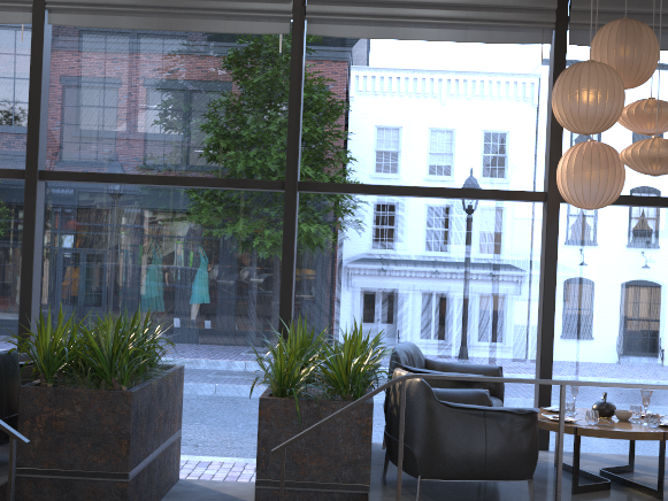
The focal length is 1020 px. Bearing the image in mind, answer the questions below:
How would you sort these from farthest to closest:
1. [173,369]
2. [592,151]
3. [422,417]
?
[173,369]
[592,151]
[422,417]

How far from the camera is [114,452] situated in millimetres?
6222

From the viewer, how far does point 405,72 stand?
25.2m

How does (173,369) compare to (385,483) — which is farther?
(173,369)

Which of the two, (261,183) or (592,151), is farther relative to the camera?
(261,183)

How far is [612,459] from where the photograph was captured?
25.3 feet

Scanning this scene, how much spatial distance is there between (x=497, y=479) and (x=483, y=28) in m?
3.80

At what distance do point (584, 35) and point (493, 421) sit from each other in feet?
11.9

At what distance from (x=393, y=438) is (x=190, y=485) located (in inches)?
90.3

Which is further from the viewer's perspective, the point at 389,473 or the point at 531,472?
the point at 389,473

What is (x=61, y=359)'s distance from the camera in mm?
6386

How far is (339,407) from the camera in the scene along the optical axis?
6.19 metres

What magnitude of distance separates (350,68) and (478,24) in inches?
733

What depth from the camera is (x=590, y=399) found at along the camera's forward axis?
17.9 metres

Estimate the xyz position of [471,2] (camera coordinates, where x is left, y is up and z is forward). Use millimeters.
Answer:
(-1077, 1933, 7997)

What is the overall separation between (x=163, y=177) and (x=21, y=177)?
114 cm

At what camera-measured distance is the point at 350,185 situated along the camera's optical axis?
810 cm

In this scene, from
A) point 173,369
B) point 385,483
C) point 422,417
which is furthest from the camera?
point 173,369

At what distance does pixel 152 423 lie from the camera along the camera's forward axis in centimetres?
687

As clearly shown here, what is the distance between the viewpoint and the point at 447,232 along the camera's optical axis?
82.7ft

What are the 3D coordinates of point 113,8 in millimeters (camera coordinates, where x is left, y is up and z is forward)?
(1748, 1915, 8128)

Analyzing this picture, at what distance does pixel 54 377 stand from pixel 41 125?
2.65m

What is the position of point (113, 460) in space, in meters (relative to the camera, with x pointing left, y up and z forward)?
(1.35, -1.29, 6.22)
